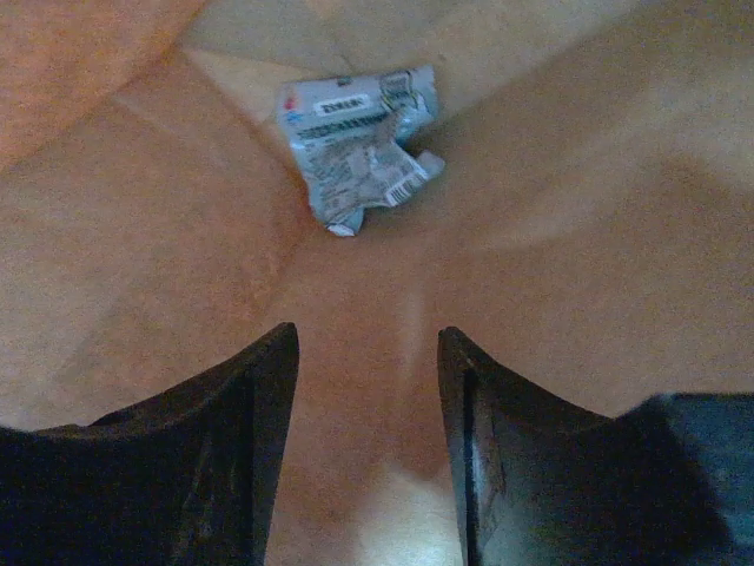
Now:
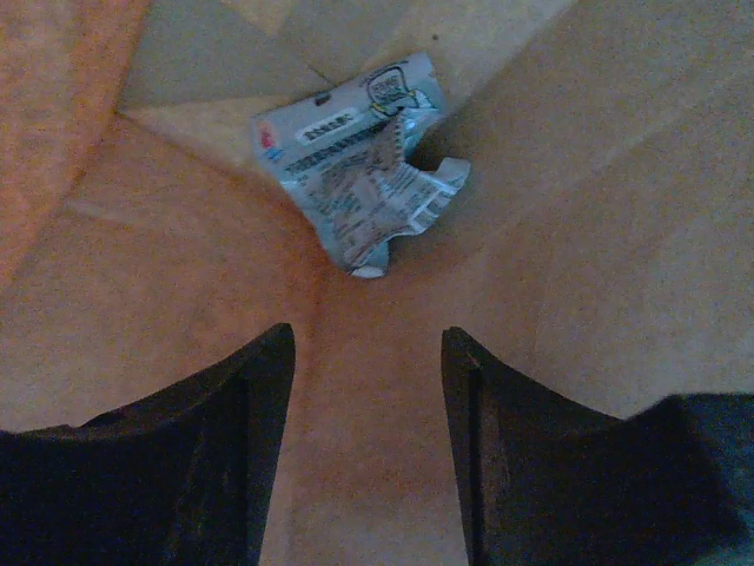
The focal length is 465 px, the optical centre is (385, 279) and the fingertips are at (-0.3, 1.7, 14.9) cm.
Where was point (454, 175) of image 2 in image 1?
[430, 165]
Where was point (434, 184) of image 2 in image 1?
[413, 166]
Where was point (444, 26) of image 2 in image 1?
[451, 51]
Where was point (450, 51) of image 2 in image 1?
[451, 71]
